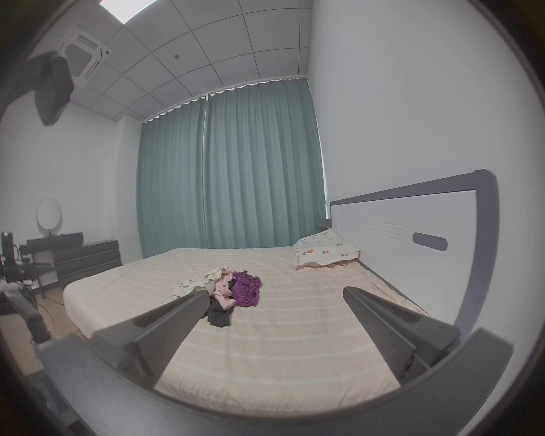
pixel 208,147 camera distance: 2.00 m.
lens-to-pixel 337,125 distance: 1.09 m.
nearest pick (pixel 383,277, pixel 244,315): Pixel 244,315.
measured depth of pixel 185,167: 2.06 m.
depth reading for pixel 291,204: 1.93 m.
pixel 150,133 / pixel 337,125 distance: 3.26 m.
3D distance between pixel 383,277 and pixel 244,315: 0.67 m.
